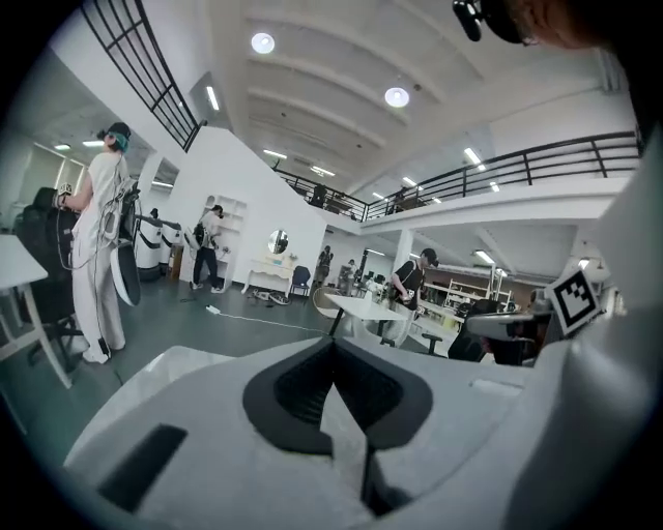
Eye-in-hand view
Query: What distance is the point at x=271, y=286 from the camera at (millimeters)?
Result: 3520 millimeters
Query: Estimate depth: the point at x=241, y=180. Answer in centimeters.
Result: 300.4 centimeters
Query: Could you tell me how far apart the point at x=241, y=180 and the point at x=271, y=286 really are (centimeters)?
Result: 253.6 centimeters
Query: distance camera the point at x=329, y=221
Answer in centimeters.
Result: 544.2 centimeters
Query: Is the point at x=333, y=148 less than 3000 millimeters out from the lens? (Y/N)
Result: N
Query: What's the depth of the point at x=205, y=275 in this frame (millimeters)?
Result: 2844 millimeters
